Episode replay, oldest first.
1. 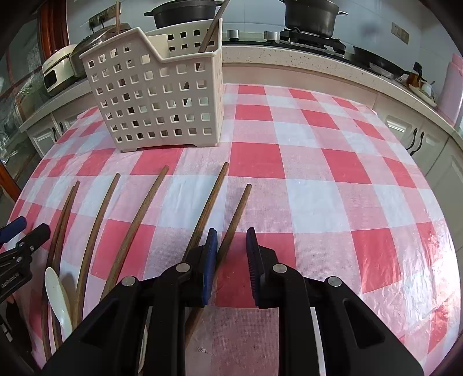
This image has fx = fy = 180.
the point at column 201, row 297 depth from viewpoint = 6.1 centimetres
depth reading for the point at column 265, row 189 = 16.3 centimetres
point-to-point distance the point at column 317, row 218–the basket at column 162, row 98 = 18.5 centimetres
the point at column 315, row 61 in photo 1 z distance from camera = 28.5 centimetres
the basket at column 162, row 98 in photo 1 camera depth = 15.2 centimetres
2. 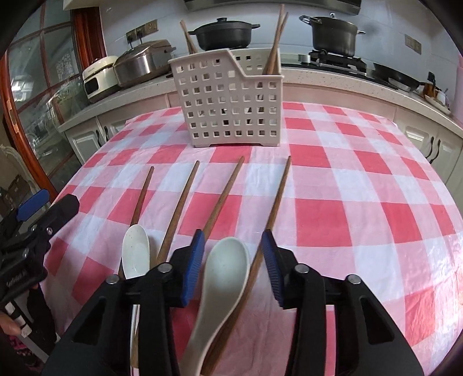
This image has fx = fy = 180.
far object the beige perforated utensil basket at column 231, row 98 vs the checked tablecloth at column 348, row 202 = the beige perforated utensil basket
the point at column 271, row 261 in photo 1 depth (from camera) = 8.1 centimetres
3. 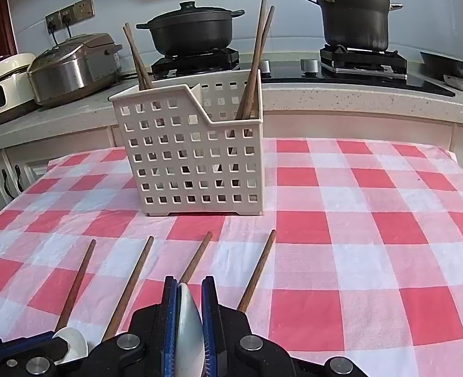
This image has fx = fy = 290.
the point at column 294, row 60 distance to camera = 93.9 centimetres
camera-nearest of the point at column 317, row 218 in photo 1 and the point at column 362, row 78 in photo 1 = the point at column 317, row 218 in photo 1
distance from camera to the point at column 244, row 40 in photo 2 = 50.9 centimetres
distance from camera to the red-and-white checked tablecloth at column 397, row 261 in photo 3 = 23.6 centimetres
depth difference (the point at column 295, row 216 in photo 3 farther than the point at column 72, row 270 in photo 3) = 5.6 centimetres
